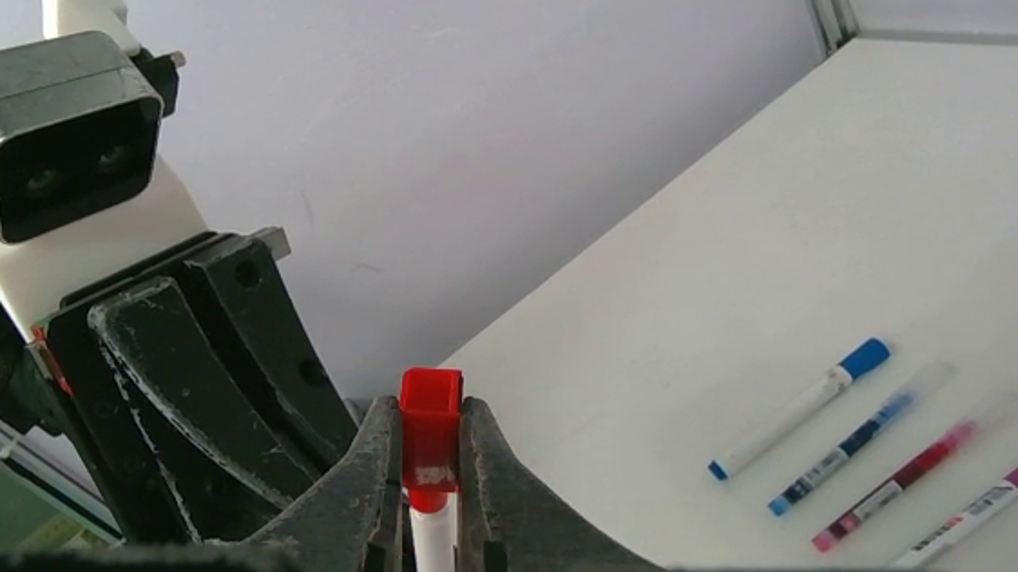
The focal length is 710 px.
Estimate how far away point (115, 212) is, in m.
0.193
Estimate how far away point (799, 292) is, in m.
0.566
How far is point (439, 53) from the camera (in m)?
0.730
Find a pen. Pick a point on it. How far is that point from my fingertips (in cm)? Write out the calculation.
Where the fingertips would meet: at (435, 407), depth: about 14.9 cm
Pen: at (931, 377), depth: about 45.0 cm
Forward = object depth - fingertip depth = 45.0 - 14.9 = 30.1 cm
Right of the fingertips: about 31.5 cm
Down from the fingertips: about 1.5 cm
Distance = sqrt(forward^2 + right^2 + down^2) = sqrt(30.1^2 + 31.5^2 + 1.5^2) = 43.6 cm
